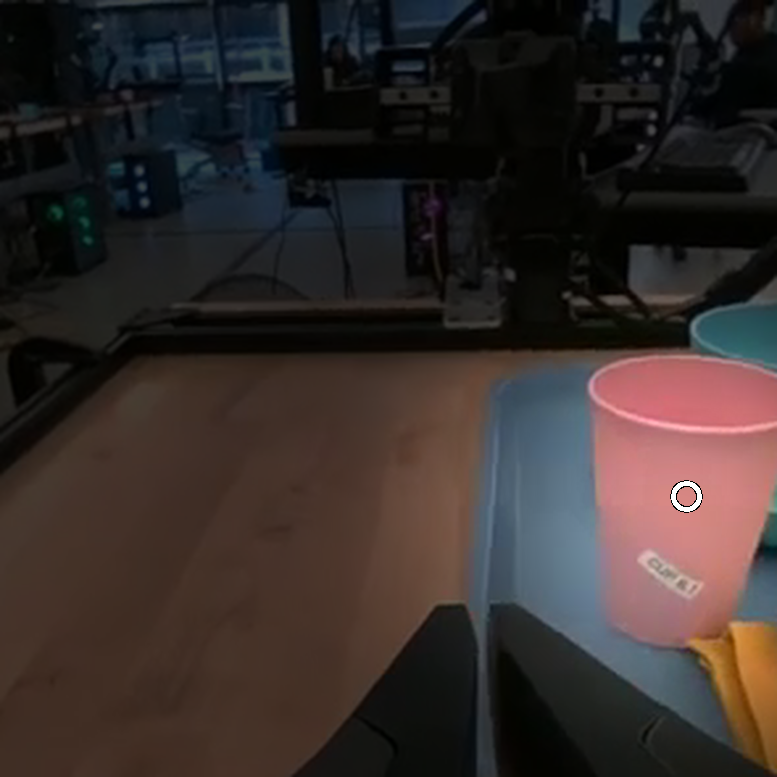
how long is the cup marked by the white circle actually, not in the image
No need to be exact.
~0.12 m
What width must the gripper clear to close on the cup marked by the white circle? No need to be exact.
~0.07 m
